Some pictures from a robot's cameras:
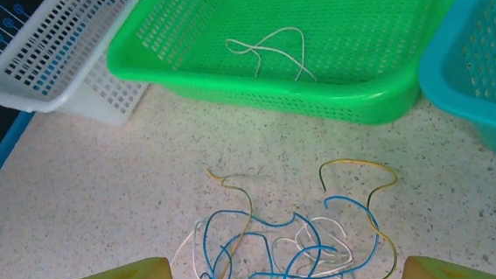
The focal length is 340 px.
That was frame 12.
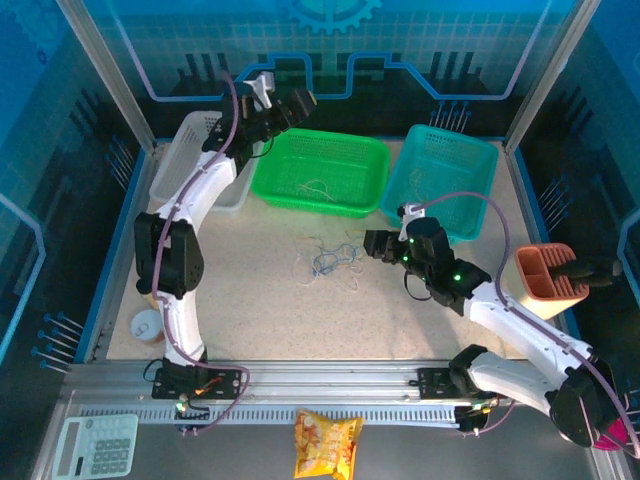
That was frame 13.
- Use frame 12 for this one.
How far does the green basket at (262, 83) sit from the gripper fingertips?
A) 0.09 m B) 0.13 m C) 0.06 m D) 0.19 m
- D) 0.19 m
